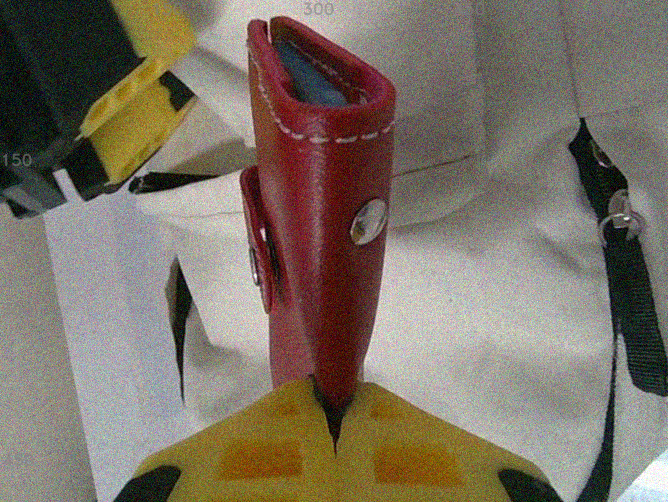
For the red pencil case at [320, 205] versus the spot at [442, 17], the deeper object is the spot at [442, 17].
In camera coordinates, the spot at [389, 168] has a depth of 0.068 meters.
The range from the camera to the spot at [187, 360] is 0.344 meters.
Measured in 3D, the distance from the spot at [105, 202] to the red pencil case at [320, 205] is 0.514 meters.
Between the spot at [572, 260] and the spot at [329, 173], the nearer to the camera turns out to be the spot at [329, 173].
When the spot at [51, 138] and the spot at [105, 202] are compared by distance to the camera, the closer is the spot at [51, 138].
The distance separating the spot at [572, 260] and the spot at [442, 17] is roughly 0.088 meters.
